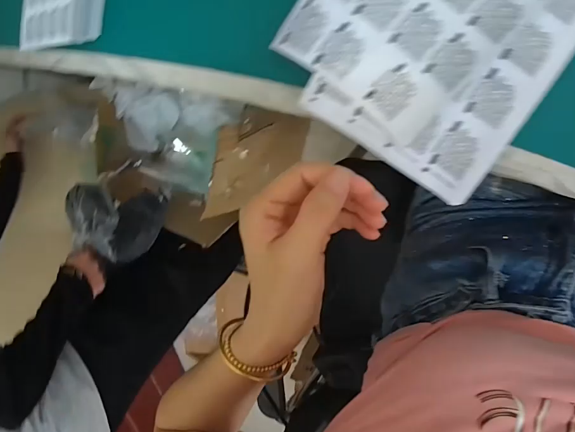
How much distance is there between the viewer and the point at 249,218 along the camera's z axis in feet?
0.755

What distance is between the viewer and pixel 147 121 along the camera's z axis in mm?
828

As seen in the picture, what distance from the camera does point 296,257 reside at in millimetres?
206

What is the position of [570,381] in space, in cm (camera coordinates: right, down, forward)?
(14.4, 9.2, 15.4)

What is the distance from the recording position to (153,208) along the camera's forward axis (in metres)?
0.742

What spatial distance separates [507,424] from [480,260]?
0.191 m

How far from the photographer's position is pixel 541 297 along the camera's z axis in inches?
10.75

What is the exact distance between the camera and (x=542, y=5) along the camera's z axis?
0.550 feet

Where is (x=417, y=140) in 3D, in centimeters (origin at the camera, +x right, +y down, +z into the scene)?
(8.3, -4.9, 24.0)

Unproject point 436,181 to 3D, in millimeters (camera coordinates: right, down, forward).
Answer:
(98, -23, 246)

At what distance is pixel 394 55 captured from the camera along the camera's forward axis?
0.227 m

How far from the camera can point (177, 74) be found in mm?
333

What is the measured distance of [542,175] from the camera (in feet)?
0.753
